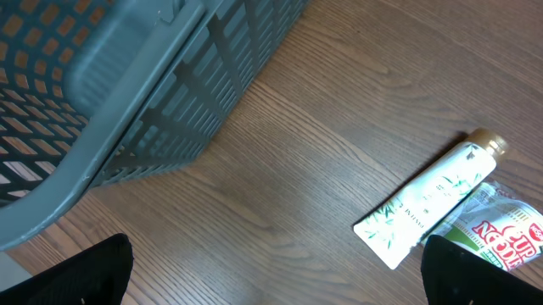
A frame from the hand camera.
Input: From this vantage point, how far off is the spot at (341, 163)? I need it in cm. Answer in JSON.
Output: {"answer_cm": 39.4}
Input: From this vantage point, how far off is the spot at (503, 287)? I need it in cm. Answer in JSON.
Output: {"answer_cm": 6.0}
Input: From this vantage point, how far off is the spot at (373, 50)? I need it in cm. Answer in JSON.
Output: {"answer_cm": 40.7}
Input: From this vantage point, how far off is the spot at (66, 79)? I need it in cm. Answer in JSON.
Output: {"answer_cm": 39.7}
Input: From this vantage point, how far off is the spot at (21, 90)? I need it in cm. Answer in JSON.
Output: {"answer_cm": 33.7}
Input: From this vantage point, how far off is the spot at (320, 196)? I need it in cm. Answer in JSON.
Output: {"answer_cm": 39.1}
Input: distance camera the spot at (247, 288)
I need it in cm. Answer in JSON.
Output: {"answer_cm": 38.5}
